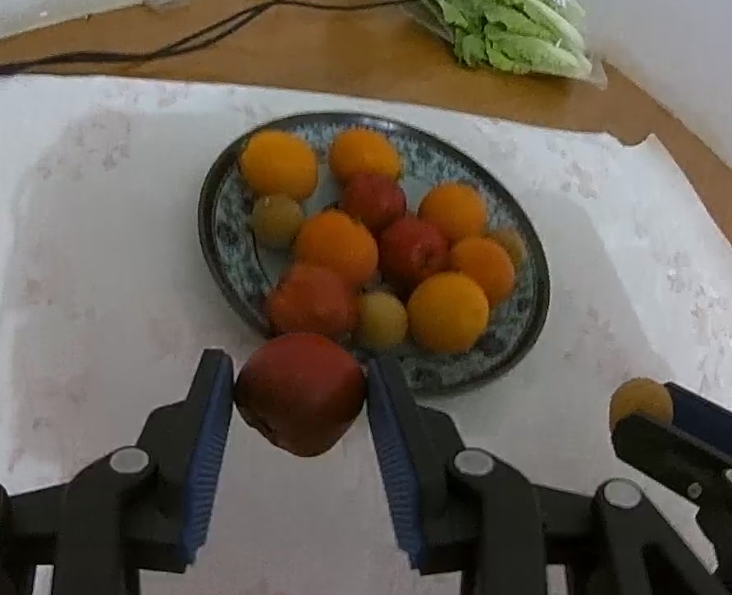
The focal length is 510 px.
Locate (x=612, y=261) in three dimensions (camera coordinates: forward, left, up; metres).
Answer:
(0.304, -0.164, 0.019)

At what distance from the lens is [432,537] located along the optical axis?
72mm

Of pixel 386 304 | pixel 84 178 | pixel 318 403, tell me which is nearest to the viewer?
pixel 318 403

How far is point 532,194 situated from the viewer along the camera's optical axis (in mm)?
319

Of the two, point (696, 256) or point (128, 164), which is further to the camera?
point (696, 256)

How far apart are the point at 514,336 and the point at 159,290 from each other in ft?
0.518

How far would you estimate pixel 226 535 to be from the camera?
153mm

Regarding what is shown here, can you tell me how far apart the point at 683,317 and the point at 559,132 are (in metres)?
0.187

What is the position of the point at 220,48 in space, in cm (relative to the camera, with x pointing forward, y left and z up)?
(33.3, 10.6, 18.7)

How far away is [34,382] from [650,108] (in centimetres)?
66.7

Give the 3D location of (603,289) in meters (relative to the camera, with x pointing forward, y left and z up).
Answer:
(0.285, -0.146, 0.001)

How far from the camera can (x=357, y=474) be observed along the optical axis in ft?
0.595

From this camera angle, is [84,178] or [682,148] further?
[682,148]

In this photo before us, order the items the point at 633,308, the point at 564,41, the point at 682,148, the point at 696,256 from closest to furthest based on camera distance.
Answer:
1. the point at 633,308
2. the point at 696,256
3. the point at 564,41
4. the point at 682,148

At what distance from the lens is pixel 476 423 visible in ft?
0.686

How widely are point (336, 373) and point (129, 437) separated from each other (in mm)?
96

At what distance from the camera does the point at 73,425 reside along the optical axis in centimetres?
15.5

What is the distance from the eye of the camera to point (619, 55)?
56.8cm

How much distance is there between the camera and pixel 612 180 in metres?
0.364

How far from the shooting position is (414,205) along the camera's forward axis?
0.889ft

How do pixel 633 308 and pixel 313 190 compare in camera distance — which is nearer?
pixel 313 190

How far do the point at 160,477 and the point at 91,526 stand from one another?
0.053 feet

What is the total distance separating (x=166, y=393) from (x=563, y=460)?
0.172 metres
